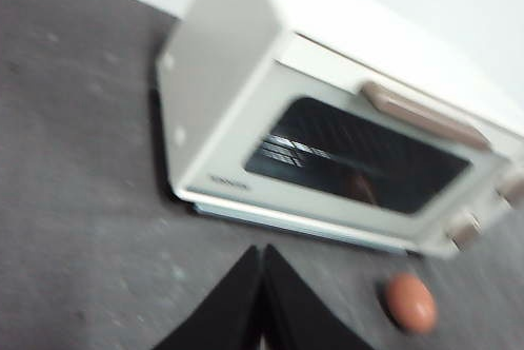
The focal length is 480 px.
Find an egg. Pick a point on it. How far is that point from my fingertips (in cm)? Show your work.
Where the fingertips would meet: at (266, 258), depth ~ 12.3 cm
Egg: at (409, 300), depth ~ 47.5 cm
Forward = object depth - fingertip depth = 47.5 - 12.3 = 35.2 cm
Right of the fingertips ~ 14.5 cm
Down from the fingertips ~ 12.7 cm
Total distance = sqrt(forward**2 + right**2 + down**2) = sqrt(35.2**2 + 14.5**2 + 12.7**2) = 40.1 cm
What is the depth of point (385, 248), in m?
0.544
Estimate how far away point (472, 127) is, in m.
0.421
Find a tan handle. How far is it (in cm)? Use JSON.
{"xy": [386, 100], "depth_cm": 34.5}
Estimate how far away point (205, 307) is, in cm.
9.0
